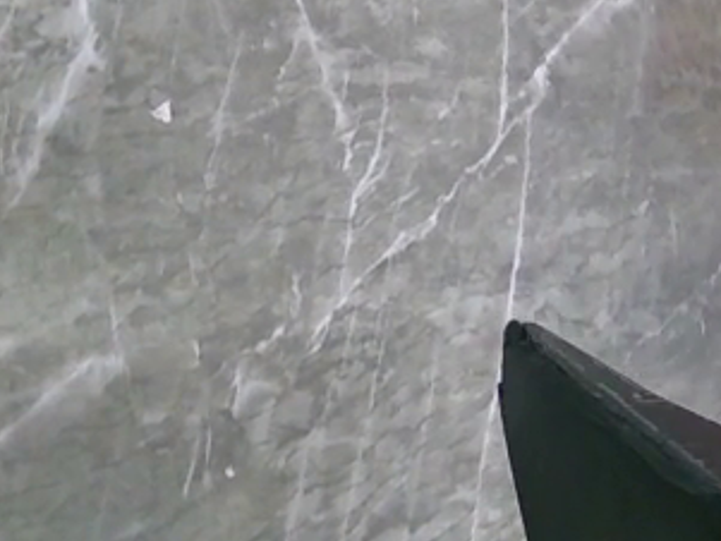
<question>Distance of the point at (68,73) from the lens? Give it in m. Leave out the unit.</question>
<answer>0.381</answer>
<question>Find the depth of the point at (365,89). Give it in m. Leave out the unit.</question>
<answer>0.468</answer>
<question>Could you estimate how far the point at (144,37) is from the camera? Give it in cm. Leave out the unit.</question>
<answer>40.3</answer>
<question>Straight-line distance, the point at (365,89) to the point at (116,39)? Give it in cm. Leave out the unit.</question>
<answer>13.0</answer>
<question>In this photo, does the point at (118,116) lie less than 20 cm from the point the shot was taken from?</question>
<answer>No.</answer>
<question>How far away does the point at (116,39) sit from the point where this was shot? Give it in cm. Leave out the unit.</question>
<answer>39.5</answer>
